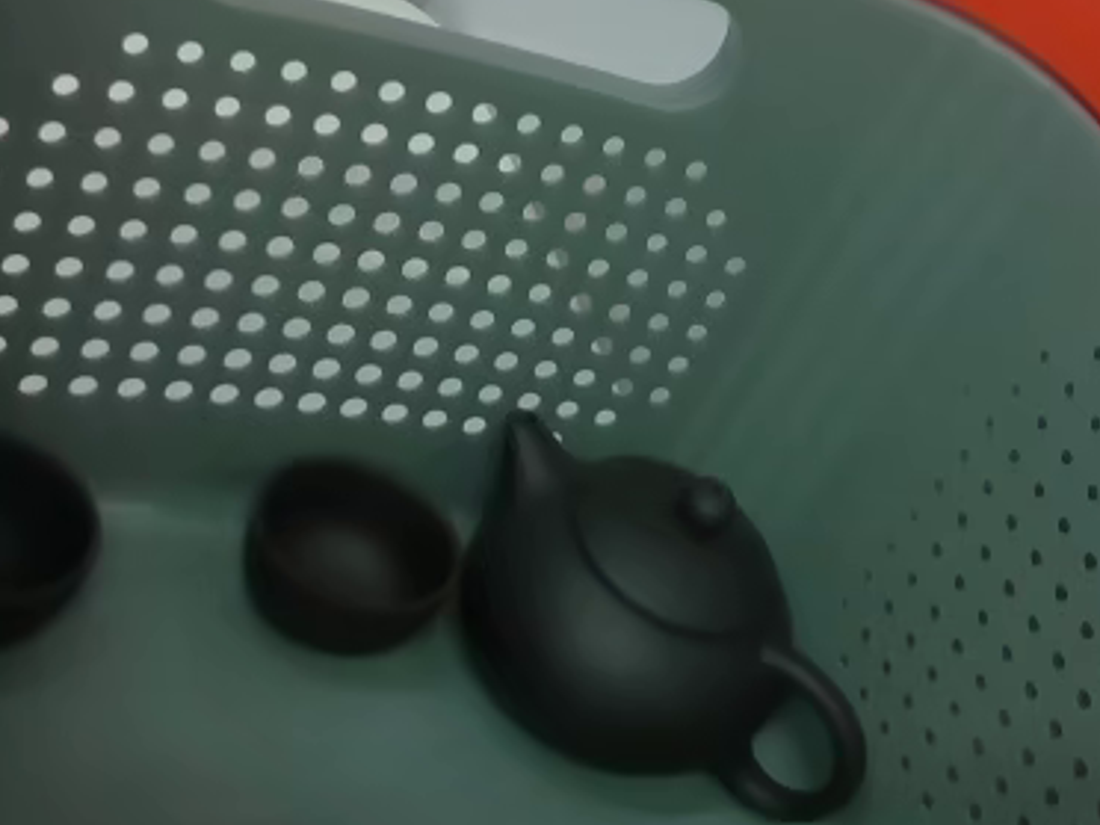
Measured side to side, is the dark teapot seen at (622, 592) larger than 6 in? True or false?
false
